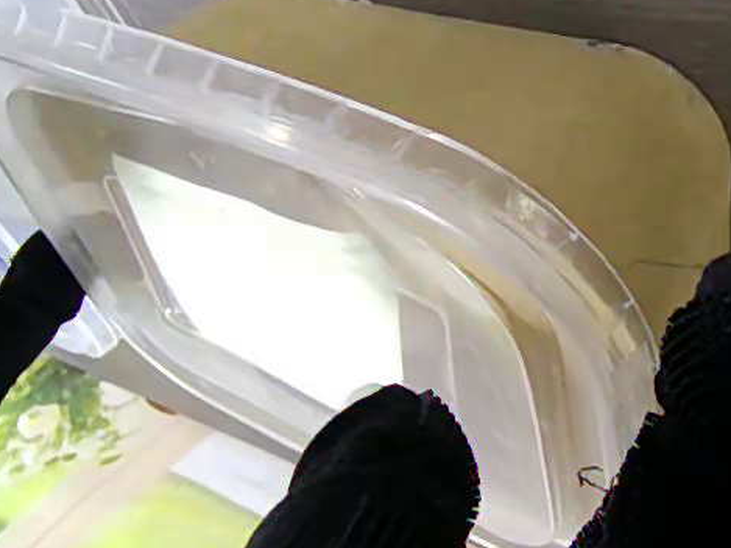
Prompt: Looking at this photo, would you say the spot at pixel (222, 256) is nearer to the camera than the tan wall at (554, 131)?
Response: no

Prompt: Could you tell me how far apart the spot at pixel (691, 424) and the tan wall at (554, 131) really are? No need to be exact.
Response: around 6 centimeters

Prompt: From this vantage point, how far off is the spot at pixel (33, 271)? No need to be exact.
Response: around 24 centimeters

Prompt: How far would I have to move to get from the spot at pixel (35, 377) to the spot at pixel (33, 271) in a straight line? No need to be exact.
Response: around 52 centimeters

